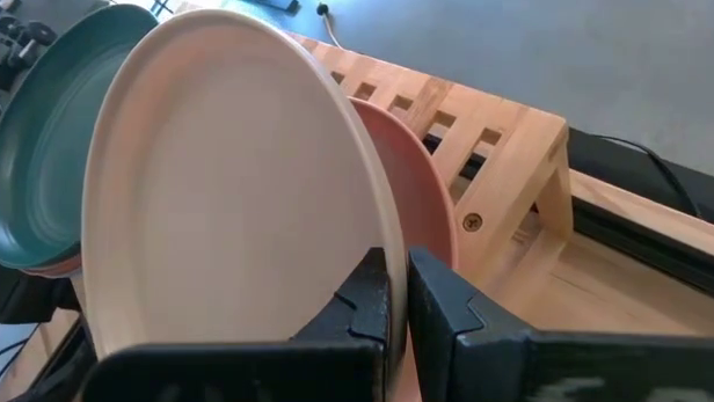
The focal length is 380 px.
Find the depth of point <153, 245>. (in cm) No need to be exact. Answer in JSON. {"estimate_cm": 19}
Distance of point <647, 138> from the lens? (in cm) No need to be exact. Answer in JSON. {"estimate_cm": 106}
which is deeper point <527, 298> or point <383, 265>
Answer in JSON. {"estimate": "point <527, 298>"}
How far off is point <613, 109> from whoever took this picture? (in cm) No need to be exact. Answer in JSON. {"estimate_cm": 113}
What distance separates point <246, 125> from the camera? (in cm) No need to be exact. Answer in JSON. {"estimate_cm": 15}
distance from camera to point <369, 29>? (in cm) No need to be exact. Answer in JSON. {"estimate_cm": 177}
